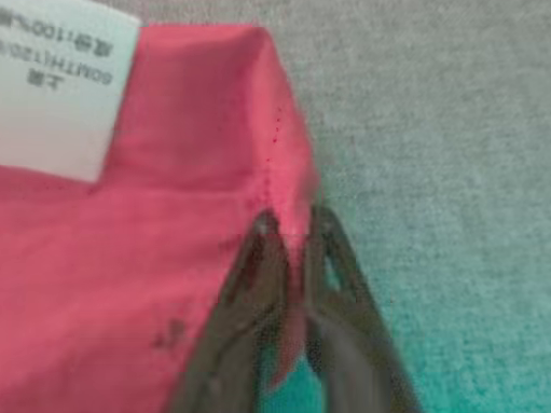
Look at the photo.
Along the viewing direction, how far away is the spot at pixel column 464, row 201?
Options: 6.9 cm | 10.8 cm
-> 10.8 cm
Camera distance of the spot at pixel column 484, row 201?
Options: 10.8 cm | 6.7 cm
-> 10.8 cm
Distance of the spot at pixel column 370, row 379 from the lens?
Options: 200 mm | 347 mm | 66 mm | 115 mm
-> 66 mm
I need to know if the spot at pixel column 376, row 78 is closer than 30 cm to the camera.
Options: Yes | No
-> Yes
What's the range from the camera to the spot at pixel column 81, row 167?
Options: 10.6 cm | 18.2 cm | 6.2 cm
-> 10.6 cm
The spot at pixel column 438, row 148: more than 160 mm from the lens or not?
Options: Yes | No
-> No
